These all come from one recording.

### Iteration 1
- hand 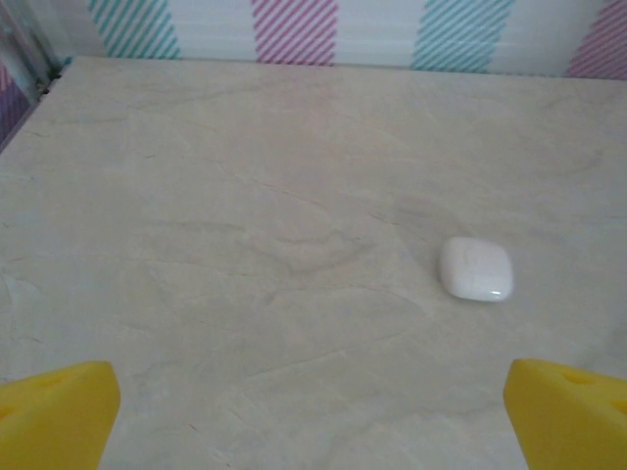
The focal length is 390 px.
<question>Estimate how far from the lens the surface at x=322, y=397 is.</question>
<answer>22.2 cm</answer>
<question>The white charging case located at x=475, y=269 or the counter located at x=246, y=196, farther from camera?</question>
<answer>the counter</answer>

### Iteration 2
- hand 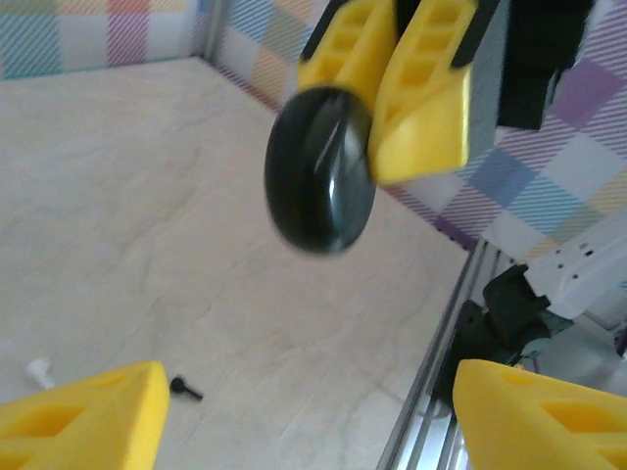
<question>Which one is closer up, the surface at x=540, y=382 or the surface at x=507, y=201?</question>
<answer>the surface at x=540, y=382</answer>
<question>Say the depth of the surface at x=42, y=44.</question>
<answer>59.1 cm</answer>
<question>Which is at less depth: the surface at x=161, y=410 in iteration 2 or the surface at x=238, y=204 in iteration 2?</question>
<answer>the surface at x=161, y=410 in iteration 2</answer>
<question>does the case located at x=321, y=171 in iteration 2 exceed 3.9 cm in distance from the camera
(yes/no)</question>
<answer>yes</answer>

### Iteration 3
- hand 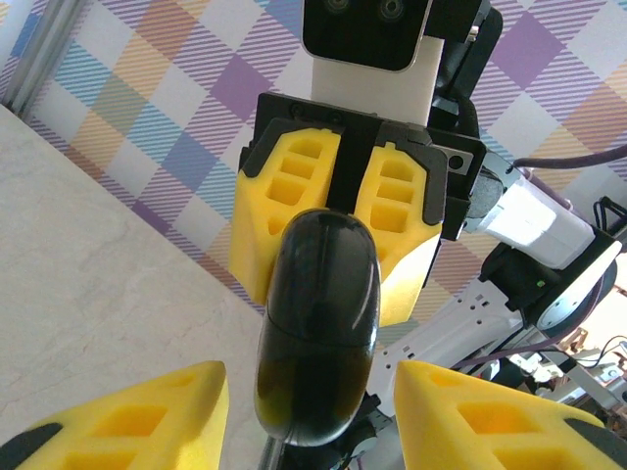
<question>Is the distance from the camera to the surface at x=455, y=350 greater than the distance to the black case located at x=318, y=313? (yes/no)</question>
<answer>yes</answer>
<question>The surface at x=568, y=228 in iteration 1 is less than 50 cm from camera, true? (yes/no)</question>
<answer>yes</answer>

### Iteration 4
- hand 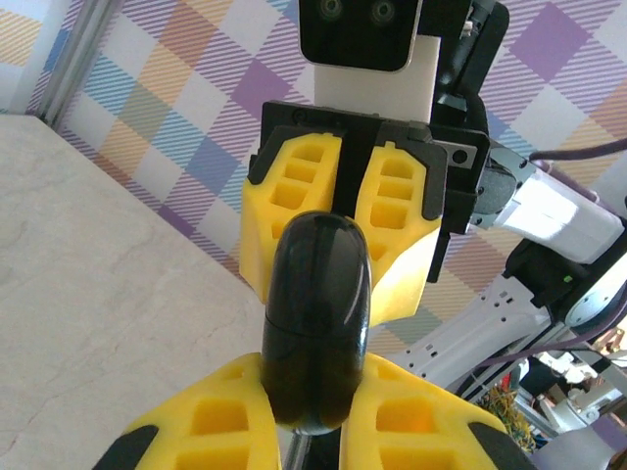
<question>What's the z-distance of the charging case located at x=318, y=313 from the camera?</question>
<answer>6.7 cm</answer>
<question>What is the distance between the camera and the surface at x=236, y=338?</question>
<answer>59.8 cm</answer>
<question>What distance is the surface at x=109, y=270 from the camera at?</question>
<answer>53.8 cm</answer>
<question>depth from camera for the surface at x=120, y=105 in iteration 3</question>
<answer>75.1 cm</answer>
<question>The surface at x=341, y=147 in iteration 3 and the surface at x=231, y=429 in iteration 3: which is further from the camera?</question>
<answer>the surface at x=231, y=429 in iteration 3</answer>
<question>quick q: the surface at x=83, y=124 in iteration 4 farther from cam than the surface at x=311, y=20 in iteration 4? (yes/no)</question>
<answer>yes</answer>
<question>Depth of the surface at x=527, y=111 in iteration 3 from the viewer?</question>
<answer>66.0 cm</answer>
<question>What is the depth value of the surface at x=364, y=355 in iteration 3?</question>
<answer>6.5 cm</answer>
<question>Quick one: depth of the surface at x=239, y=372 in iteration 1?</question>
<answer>23.0 cm</answer>
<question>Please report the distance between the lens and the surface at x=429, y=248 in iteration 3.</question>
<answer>10.7 cm</answer>
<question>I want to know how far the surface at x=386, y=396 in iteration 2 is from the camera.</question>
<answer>43.7 cm</answer>
